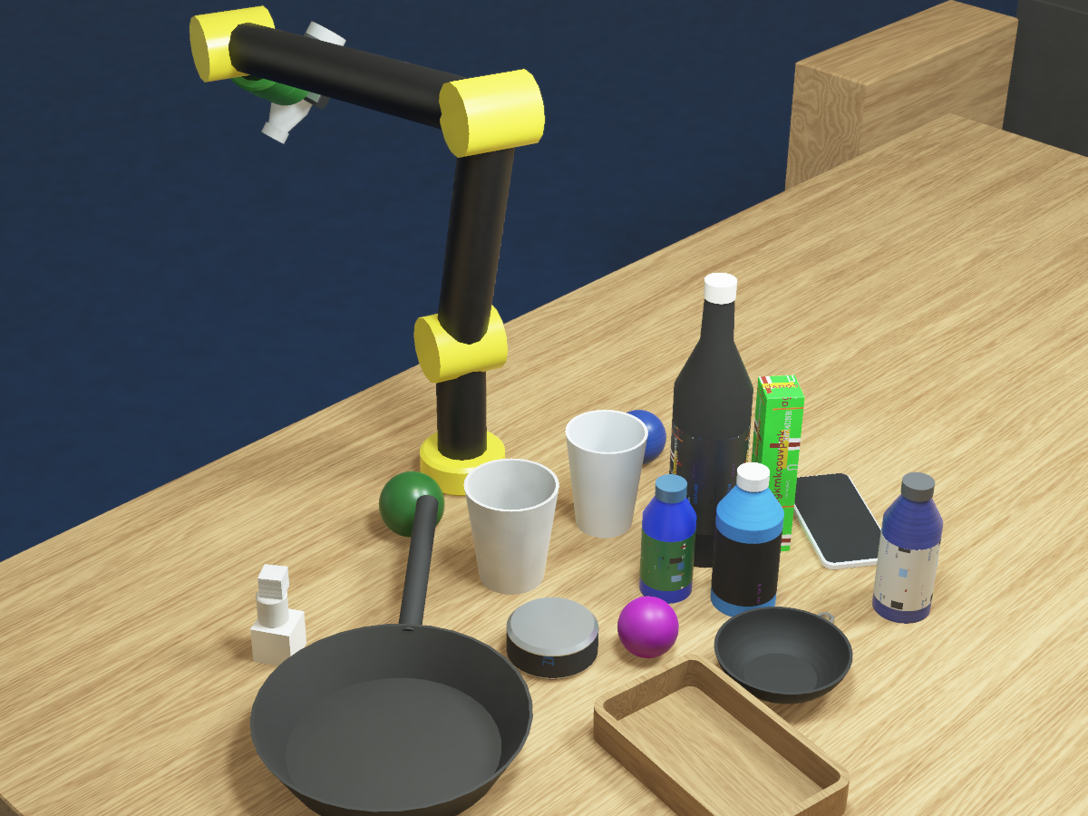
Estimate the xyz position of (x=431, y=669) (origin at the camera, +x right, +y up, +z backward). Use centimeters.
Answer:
(-10.2, -23.7, -162.5)

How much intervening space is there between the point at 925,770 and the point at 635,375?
70.0 cm

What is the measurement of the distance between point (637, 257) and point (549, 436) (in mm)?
2405

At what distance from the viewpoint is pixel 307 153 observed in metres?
4.871

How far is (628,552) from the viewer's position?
5.915 ft

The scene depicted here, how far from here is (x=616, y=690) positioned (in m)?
1.571

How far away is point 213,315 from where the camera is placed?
4085 millimetres

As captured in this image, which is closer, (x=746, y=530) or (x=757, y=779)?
(x=757, y=779)

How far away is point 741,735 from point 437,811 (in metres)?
0.287

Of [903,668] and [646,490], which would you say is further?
[646,490]

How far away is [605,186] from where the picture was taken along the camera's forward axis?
4705 mm

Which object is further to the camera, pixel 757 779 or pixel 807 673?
pixel 807 673

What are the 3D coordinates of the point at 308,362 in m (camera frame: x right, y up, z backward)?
(-0.512, 0.100, -3.905)

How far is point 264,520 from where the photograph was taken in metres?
1.845

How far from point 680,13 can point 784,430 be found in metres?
4.353

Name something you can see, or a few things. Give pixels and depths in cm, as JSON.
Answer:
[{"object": "block", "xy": [273, 582], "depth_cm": 161.3}, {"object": "bowl", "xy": [783, 654], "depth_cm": 166.2}]

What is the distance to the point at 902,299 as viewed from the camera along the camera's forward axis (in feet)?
7.451

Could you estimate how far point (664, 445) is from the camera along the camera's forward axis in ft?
6.308
